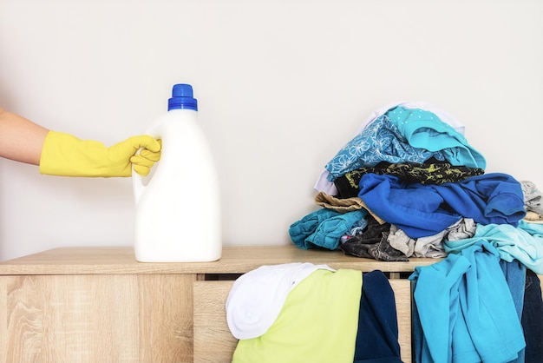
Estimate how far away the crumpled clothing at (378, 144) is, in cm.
116.2
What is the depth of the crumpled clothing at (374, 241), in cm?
110.5
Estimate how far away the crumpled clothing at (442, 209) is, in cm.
107.7
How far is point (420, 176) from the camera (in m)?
1.12
